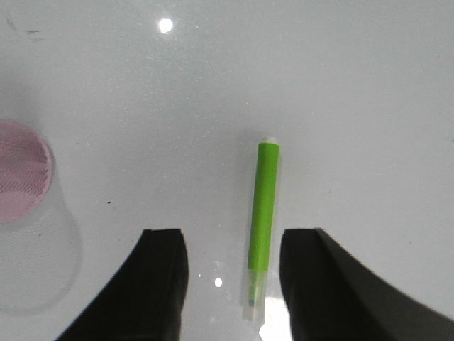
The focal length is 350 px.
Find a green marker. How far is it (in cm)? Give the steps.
Location: (268, 147)
Edge pixels: (251, 229), (271, 230)
Apparent span = √((271 − 251)² + (230 − 229)²) = 20 px
Actual span ≈ 1.5 cm
Depth = focal length × actual span / apparent span = 350 × 1.5 / 20 = 26.2 cm
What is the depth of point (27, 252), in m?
0.279
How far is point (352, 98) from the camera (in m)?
0.284
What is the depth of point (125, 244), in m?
0.277
